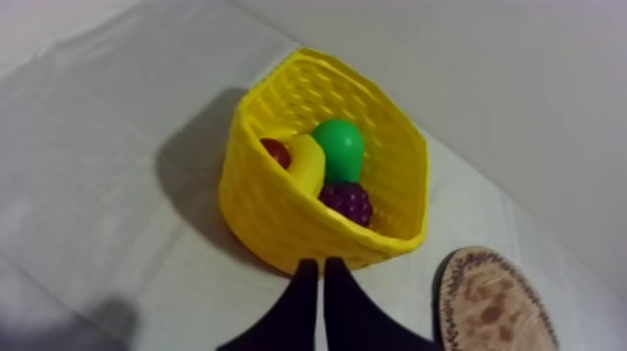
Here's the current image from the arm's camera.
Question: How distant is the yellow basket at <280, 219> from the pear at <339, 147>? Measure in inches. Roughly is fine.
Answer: 6 in.

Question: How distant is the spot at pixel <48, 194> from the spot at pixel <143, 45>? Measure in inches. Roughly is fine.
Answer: 10 in.

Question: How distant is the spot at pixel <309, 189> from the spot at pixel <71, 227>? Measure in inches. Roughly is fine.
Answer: 8 in.

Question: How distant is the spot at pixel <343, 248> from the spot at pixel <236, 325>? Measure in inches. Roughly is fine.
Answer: 4 in.

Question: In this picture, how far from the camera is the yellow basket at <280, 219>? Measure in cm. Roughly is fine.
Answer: 26 cm.

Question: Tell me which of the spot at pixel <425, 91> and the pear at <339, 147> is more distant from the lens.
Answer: The spot at pixel <425, 91>.

